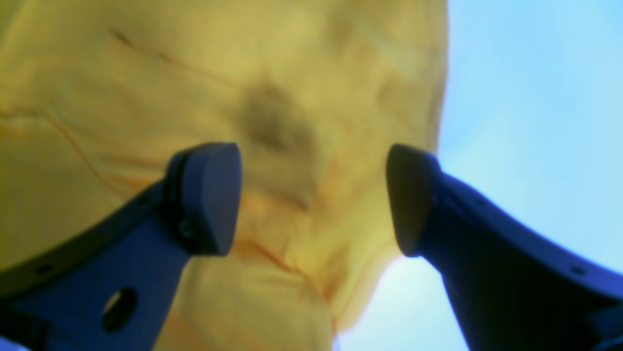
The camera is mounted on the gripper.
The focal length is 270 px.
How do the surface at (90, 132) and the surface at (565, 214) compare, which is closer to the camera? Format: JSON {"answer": "surface at (90, 132)"}
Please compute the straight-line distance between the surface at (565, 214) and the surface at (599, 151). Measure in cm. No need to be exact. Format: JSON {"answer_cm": 6}
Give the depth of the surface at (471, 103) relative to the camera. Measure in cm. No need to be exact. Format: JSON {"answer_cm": 21}
